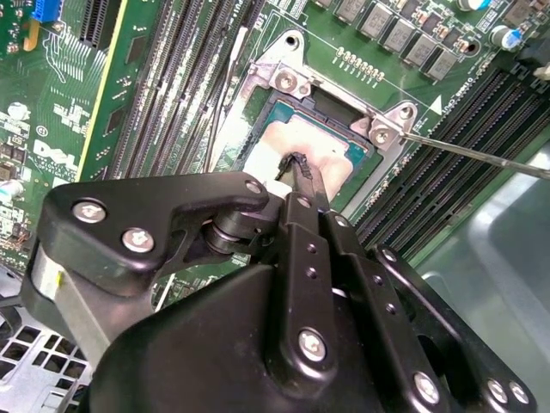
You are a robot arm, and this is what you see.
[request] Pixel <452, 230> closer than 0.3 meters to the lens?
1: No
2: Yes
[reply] 2
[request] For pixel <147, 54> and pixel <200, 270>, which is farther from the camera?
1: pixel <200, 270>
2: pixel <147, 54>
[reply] 1
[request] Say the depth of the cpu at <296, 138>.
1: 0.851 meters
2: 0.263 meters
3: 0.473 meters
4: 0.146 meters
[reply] 4
